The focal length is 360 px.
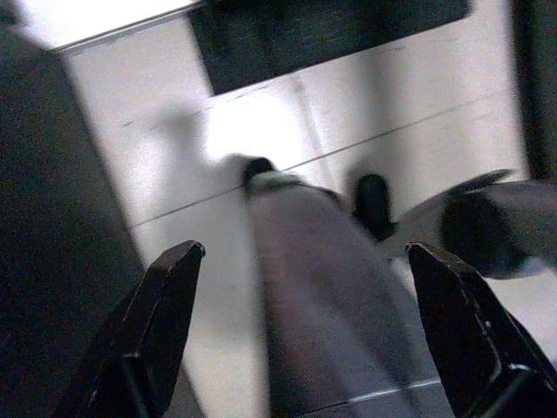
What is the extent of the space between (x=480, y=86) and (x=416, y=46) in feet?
0.49

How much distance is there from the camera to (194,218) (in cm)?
62.8

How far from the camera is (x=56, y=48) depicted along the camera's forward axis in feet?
1.62

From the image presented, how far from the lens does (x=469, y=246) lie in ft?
1.10

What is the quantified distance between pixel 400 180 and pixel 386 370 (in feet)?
1.97

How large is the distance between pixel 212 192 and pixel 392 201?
1.077 ft

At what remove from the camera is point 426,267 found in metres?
0.10

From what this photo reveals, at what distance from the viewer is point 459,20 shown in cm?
64.3

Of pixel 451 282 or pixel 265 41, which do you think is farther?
pixel 265 41

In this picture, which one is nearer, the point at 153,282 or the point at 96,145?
the point at 153,282

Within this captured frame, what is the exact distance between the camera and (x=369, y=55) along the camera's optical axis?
2.048 ft

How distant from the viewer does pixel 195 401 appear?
0.67 meters

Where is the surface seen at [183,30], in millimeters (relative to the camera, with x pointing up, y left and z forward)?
(284, 158, 566)

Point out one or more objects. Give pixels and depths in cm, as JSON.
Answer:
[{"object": "tiled floor", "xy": [175, 174], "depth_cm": 60.2}]

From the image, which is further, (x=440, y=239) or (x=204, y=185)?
(x=204, y=185)

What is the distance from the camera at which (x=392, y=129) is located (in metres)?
0.65

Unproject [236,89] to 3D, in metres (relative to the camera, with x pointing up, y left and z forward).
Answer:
(0.200, 0.077, 0.595)

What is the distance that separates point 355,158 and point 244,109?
216 millimetres
